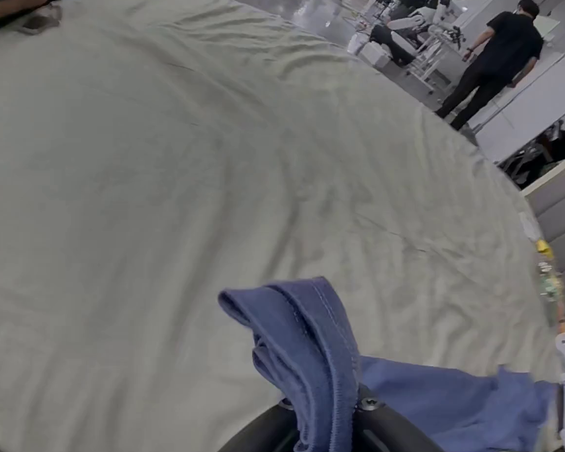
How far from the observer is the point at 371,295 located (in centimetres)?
31.8

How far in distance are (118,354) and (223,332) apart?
0.308ft

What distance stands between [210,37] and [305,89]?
249 mm

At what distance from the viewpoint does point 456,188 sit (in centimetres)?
61.5

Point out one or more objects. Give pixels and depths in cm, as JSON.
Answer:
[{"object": "shirt", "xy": [305, 346], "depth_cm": 8.7}]

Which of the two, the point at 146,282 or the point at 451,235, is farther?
the point at 451,235

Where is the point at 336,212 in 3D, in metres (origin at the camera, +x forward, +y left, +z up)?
(0.369, -0.071, 0.019)

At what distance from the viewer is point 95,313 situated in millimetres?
195

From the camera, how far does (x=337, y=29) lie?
3.103m

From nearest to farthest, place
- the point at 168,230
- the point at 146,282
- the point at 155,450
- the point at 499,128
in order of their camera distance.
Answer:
1. the point at 155,450
2. the point at 146,282
3. the point at 168,230
4. the point at 499,128

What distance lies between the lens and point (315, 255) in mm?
317

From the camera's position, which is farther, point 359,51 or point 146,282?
point 359,51

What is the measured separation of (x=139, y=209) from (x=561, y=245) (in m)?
1.357

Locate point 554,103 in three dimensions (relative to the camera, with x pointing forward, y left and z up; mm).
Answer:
(1692, -2582, 1384)

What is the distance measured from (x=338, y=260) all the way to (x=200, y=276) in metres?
0.163

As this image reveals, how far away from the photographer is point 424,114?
0.837 meters

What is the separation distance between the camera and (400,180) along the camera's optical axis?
19.45 inches

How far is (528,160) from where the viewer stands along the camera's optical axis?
2.858m
